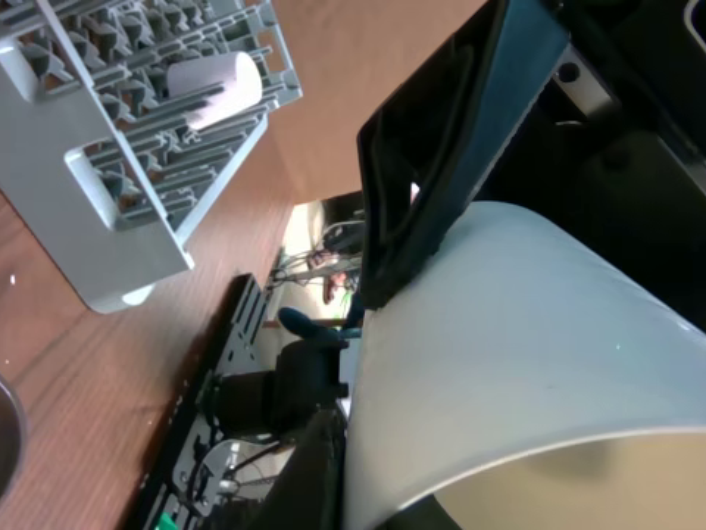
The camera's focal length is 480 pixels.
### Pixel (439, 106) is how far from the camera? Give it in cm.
Roughly 12.8 centimeters.

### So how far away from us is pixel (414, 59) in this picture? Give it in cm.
I'd say 80.3 centimeters.

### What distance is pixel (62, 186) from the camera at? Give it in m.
Roughly 0.322 meters from the viewpoint.

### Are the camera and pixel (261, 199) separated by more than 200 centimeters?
No

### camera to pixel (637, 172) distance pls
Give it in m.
Estimated at 0.136 meters.

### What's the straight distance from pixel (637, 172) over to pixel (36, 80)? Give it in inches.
The distance is about 12.7 inches.

